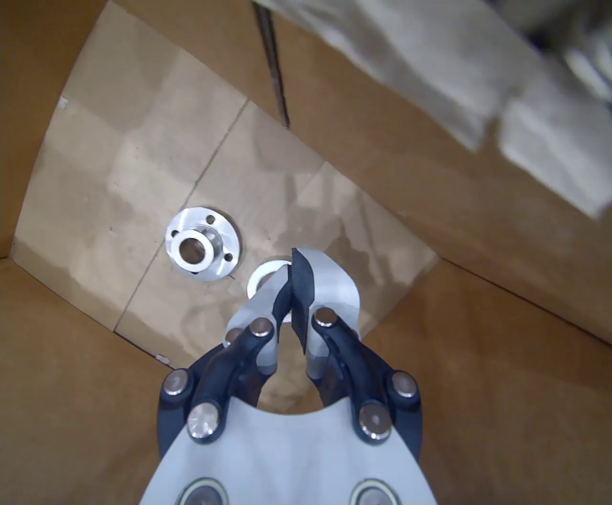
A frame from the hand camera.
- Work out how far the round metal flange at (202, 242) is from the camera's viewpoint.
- 15.7 centimeters
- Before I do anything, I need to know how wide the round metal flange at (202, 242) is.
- 5.8 centimeters
